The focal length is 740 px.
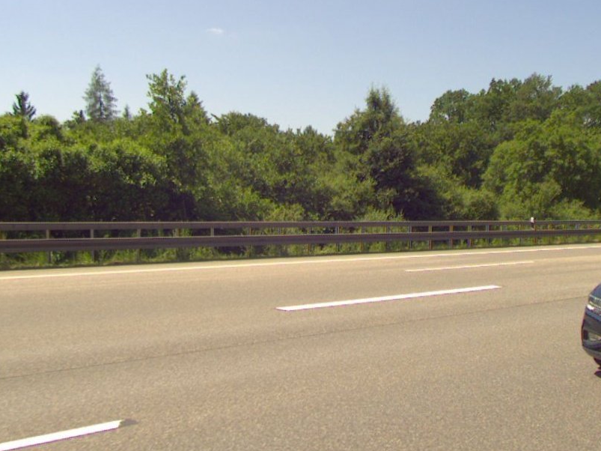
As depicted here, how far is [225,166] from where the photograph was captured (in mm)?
33630

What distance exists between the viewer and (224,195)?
2952 centimetres

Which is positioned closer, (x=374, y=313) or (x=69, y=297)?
(x=374, y=313)

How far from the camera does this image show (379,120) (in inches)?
1505

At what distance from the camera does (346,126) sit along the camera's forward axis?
38565 millimetres

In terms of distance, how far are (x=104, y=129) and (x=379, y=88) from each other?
1443 cm

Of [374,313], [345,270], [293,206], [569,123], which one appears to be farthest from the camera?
[569,123]

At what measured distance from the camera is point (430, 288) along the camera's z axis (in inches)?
566

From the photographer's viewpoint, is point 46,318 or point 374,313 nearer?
point 46,318

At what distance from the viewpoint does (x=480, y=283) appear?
51.2 feet

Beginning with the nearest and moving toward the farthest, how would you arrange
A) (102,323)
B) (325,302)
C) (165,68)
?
(102,323)
(325,302)
(165,68)

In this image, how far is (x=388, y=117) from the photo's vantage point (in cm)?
3821

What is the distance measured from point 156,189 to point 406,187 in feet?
49.0

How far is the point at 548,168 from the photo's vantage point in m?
51.8

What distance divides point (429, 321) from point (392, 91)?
30.3 metres

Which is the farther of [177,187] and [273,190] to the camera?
[273,190]

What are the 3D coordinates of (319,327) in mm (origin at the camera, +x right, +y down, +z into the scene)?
(244, 1238, 9399)

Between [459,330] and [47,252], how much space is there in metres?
13.0

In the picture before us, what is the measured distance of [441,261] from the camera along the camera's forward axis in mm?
21981

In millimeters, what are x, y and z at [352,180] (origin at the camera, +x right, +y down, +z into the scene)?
(2532, -2114, 36080)

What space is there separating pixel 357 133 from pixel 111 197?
16.1 meters

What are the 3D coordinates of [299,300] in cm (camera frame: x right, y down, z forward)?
(-2, 118, 1227)

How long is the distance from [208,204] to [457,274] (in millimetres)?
13101
